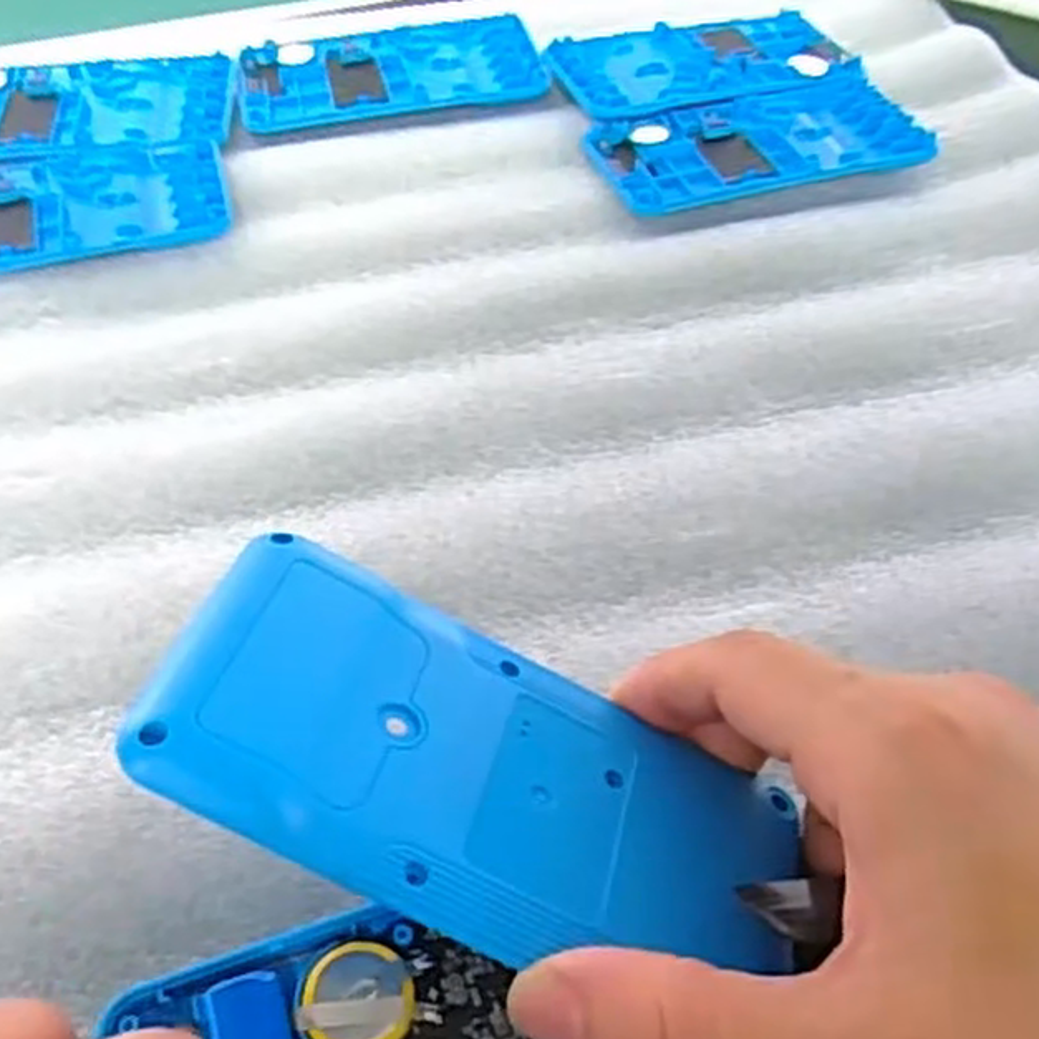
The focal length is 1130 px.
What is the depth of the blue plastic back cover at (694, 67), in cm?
45.2
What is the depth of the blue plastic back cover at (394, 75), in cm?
45.0
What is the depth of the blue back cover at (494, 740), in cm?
19.9
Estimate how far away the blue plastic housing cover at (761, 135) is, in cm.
41.5
